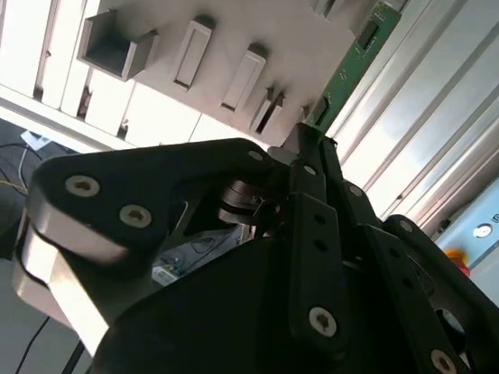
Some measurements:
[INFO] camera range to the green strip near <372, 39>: 15.6 cm
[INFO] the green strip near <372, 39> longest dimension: 6.0 cm
